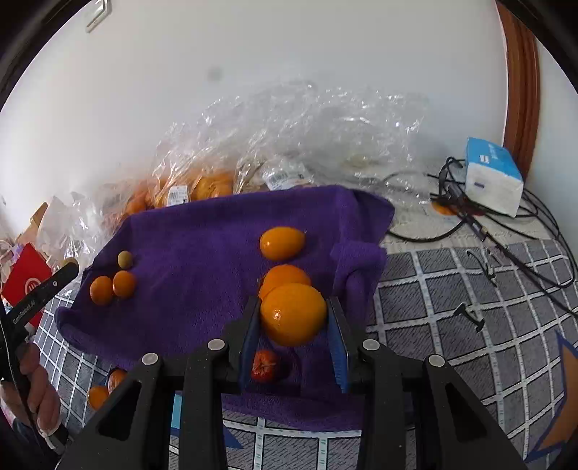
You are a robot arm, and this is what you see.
Can the hand, opened 6 cm, get around the orange near 293,310? Return a boolean.
true

Kindly provide the distance between the small red fruit near 266,361 and the orange near 293,310. [cm] A rough figure will do.
6

Estimate how far from the lens the purple towel is. [cm] A rough figure will do.
23

